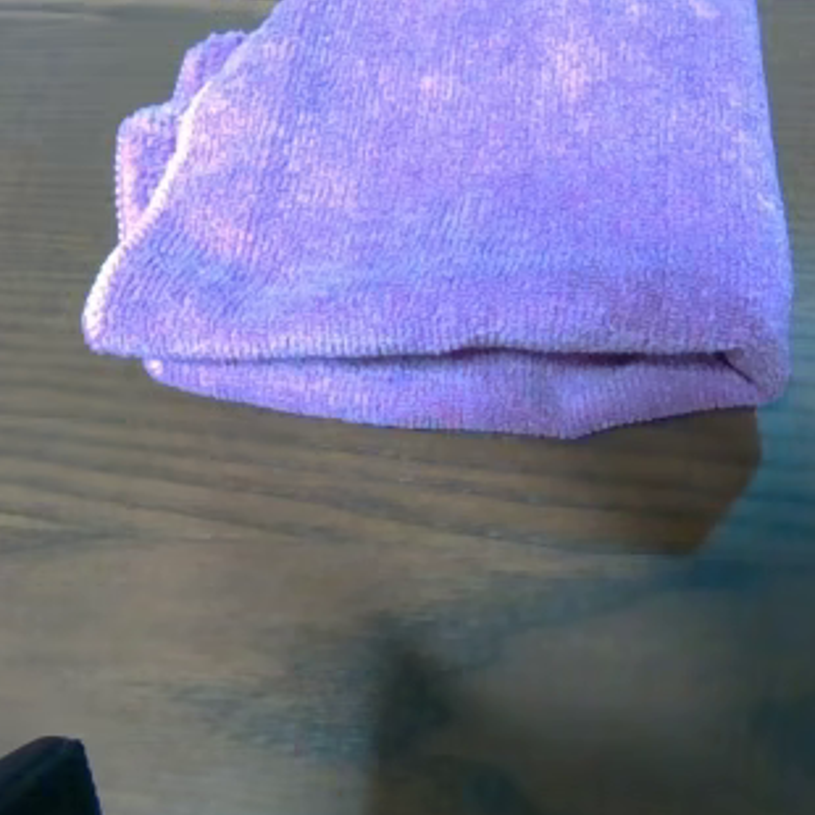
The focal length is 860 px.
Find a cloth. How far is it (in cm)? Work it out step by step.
Pixel: (453, 235)
Endpoints: (119, 216), (784, 216)
Apparent size = 784 - 119 = 665 px
True size ≈ 15.2 cm
Depth = focal length × true size / apparent size = 860 × 15.2 / 665 = 19.7 cm
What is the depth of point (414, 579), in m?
0.188
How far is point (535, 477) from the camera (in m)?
0.195
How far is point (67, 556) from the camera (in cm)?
19.9
